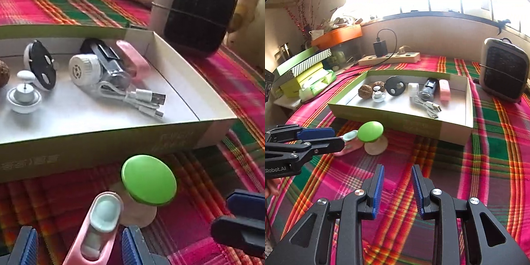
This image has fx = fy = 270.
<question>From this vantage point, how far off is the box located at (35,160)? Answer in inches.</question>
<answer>5.4</answer>
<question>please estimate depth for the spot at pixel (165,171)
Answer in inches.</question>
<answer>6.0</answer>
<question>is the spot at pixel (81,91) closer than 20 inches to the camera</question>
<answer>Yep.</answer>
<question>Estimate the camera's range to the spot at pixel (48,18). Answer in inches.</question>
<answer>13.1</answer>
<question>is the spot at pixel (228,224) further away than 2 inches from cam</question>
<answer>Yep.</answer>
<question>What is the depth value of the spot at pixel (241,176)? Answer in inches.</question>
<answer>9.0</answer>
